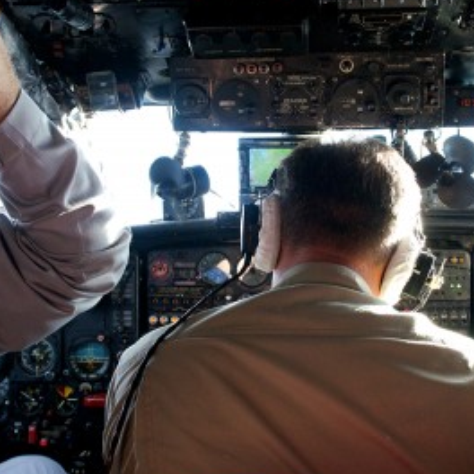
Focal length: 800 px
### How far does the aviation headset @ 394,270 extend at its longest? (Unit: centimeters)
around 21.9 cm

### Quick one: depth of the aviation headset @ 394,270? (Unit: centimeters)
around 95.1 cm

